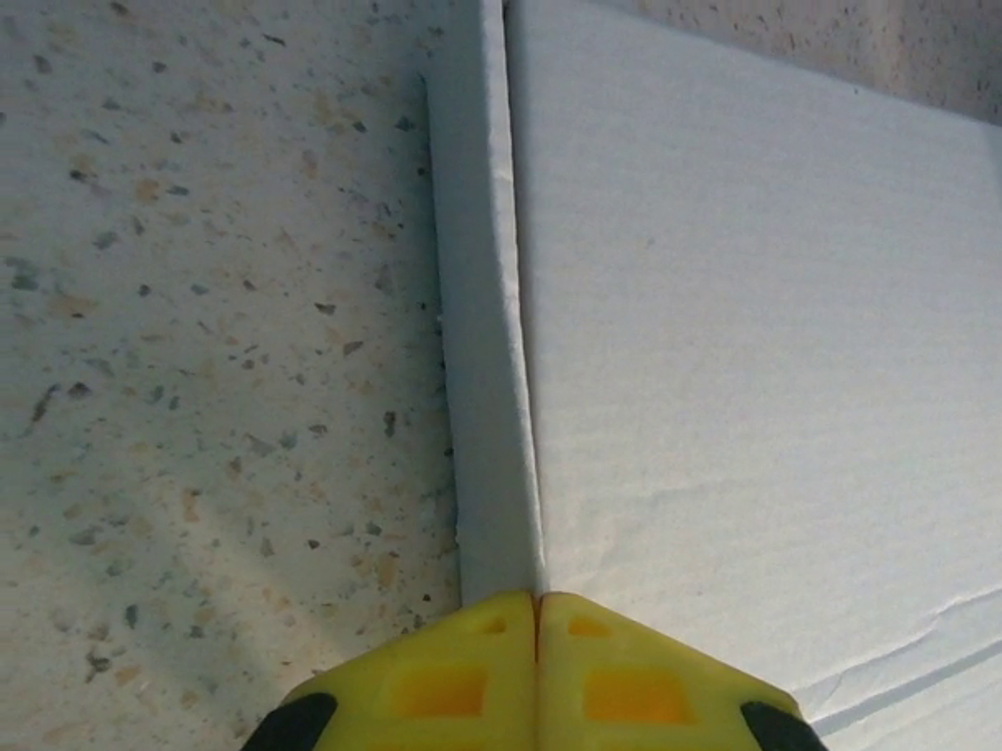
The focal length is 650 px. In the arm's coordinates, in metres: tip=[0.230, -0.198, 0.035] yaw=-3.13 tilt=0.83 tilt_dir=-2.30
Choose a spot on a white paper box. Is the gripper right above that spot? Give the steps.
White paper box: at (750, 337)
Spot straight below the gripper: (452, 600)
Gap right in the picture ≈ 0.043 m
Gap up in the picture ≈ 0.048 m
Picture right, in the arm's axes = (cos(yaw), sin(yaw)) = (cos(-3.13), sin(-3.13)) = (-1.000, -0.012)
Picture up, in the arm's axes = (-sin(yaw), cos(yaw)) = (0.012, -1.000)
Move = gap right × picture right + gap up × picture up = 0.043 × (-1.000, -0.012) + 0.048 × (0.012, -1.000) = (-0.042, -0.049) m
Target = tip + move = (0.230, -0.198) + (-0.042, -0.049) = (0.188, -0.247) m
Distance to move = √((-0.042)² + (-0.049)²) = 0.065 m
Lined up (within 0.02 m)? 0.065 ≥ 0.02, so no
